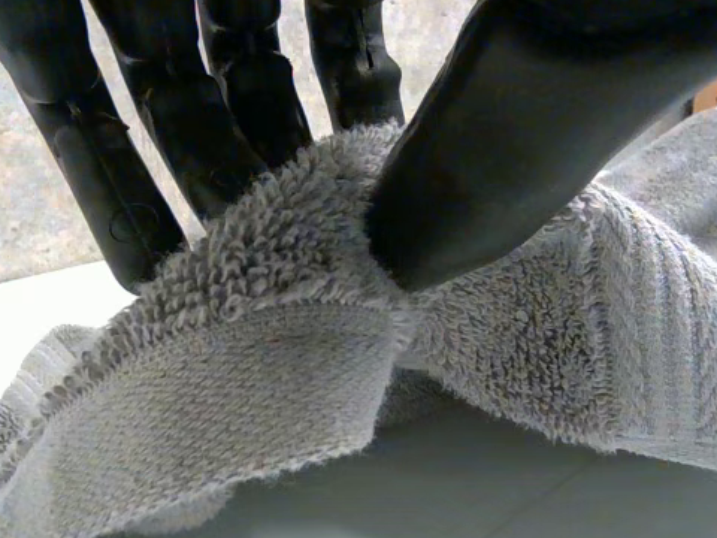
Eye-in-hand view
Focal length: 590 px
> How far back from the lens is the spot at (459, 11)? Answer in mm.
882 mm
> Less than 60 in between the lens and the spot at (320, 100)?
Yep
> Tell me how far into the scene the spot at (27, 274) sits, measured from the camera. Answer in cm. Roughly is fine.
57 cm
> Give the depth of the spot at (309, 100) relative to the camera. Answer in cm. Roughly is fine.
75 cm
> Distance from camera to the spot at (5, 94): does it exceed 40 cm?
Yep
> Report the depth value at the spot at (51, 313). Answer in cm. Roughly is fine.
48 cm
